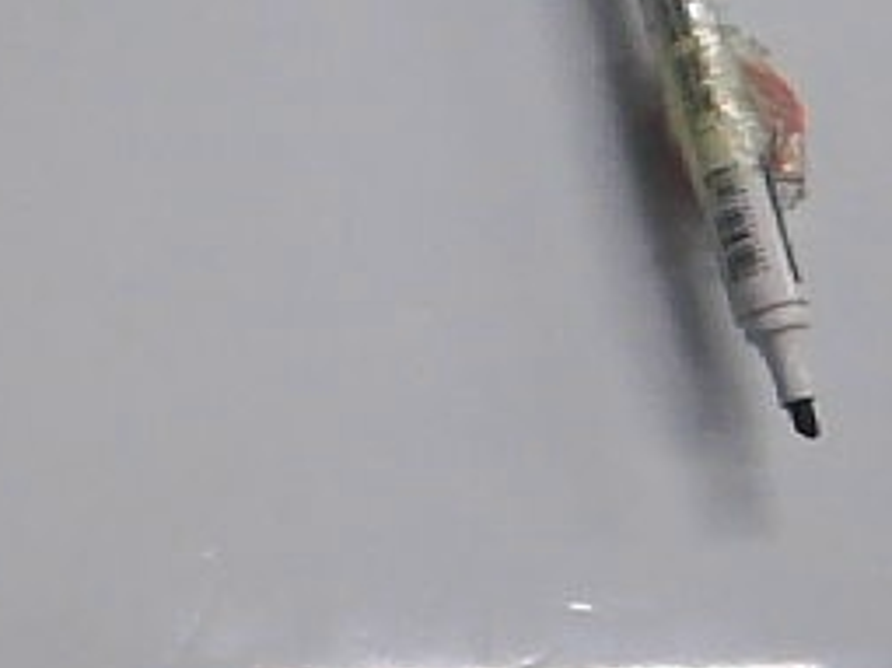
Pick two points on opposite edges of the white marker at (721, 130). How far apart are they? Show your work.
True size ≈ 1.8 cm
Opposite edges: (676, 146), (762, 116)
Size in pixels = sqrt((762 - 676)^2 + (146 - 116)^2) = 91 px
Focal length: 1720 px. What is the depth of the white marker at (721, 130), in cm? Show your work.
Distance from the camera = focal length * true size / size in pixels = 1720 * 1.8 / 91 = 34.0 cm
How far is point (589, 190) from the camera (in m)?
0.374
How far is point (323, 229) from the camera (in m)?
0.370
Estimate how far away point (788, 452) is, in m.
0.363
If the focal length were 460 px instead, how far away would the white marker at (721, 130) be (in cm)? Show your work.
Distance from the camera = focal length * true size / size in pixels = 460 * 1.8 / 91 = 9.1 cm
